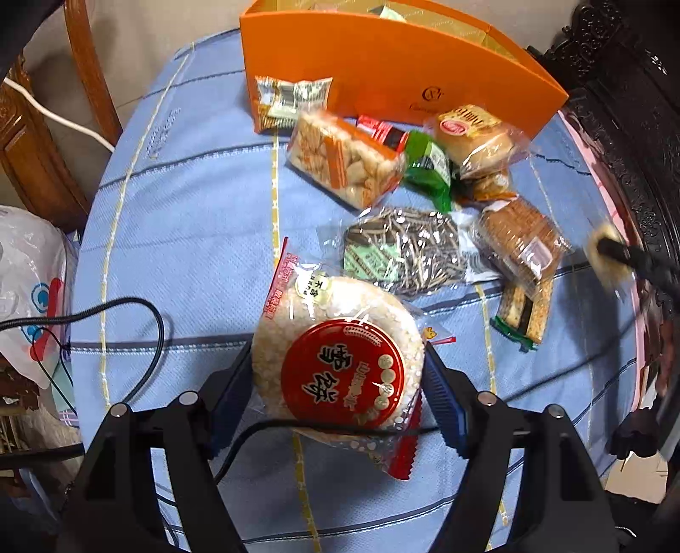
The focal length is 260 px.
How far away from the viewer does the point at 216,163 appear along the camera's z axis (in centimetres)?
19.7

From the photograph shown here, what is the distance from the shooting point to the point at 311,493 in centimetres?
13.6

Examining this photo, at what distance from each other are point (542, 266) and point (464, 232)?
0.069 metres

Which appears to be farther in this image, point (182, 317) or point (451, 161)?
point (451, 161)

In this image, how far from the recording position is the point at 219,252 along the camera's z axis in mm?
176

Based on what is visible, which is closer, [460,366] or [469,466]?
[469,466]

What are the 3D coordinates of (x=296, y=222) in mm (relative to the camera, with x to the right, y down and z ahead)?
(-30, -43, 188)

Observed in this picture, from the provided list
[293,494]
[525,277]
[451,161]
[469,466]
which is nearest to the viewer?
[469,466]

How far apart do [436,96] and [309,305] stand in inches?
9.04

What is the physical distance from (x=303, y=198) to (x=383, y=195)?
0.061m

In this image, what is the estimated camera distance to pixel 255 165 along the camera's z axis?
0.199 meters

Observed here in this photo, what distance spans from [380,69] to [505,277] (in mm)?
204

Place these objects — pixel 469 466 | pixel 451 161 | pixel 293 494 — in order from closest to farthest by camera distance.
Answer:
1. pixel 469 466
2. pixel 293 494
3. pixel 451 161

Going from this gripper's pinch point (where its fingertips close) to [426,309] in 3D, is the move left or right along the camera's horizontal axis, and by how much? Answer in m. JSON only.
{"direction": "right", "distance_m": 0.063}

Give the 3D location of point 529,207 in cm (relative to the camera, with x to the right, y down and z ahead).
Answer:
(16.8, -6.4, 17.9)

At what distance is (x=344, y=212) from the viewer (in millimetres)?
194

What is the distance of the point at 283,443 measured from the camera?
14.6 centimetres

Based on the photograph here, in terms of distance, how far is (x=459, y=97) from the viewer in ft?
0.616

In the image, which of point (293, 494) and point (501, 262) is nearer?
point (293, 494)

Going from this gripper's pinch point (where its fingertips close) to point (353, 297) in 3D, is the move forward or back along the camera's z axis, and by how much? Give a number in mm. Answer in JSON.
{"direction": "back", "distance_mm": 24}

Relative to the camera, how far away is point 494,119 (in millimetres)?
156

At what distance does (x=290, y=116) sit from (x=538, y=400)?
333 mm

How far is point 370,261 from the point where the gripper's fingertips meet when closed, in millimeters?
63

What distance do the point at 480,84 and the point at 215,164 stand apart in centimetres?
25.7

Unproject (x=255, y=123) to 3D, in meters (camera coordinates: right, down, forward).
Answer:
(-0.078, -0.148, 0.208)

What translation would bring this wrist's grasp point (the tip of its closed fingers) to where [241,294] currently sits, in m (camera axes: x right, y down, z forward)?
(-0.065, -0.026, 0.039)

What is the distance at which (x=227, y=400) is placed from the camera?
7.5cm
